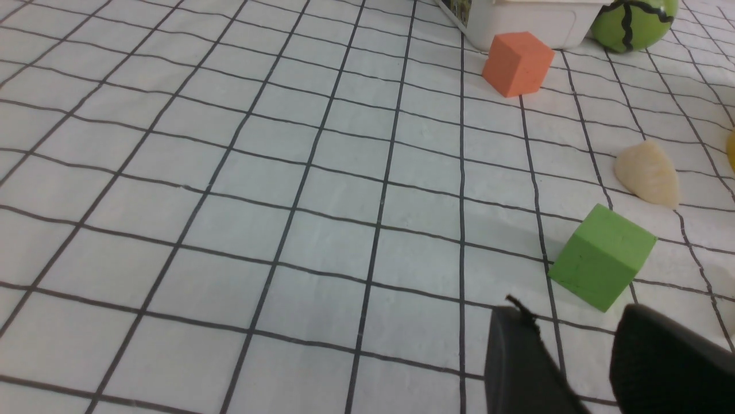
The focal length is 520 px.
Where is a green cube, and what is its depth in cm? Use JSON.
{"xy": [600, 260], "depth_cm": 26.2}
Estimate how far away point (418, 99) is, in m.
0.403
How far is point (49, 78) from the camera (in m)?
0.344
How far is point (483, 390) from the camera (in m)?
0.233
